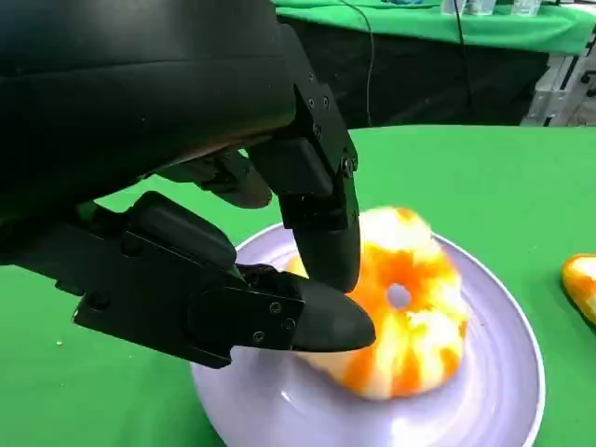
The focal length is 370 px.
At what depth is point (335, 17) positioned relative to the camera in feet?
2.312

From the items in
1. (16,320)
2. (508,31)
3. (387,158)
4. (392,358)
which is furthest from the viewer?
(508,31)

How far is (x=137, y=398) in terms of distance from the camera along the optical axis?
0.202 m

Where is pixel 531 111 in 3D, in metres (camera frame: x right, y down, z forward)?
(0.495, -0.248, 0.787)

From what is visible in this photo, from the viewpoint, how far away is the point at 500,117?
80.1cm

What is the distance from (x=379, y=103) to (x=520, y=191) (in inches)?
19.38

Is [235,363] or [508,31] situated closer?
[235,363]

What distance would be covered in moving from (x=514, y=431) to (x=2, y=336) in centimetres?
30.2

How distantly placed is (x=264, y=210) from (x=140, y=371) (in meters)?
0.171

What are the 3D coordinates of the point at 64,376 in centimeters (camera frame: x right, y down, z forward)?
(-13.9, 8.9, 21.2)

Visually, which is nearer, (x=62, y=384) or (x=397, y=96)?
(x=62, y=384)

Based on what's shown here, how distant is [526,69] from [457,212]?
59.0 cm

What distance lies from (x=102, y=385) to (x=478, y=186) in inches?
14.30

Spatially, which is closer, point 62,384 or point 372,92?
point 62,384

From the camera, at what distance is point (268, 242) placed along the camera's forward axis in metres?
0.276

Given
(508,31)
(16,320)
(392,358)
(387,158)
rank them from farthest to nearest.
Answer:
(508,31) → (387,158) → (16,320) → (392,358)

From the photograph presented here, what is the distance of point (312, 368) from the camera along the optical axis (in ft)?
0.700

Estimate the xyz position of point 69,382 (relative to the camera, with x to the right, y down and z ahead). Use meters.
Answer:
(-0.135, 0.091, 0.209)

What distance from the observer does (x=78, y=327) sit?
0.784 ft

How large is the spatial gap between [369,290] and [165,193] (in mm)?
253

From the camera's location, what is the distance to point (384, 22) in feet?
2.321

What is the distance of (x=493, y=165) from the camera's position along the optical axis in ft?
1.348

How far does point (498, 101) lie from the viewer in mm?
782
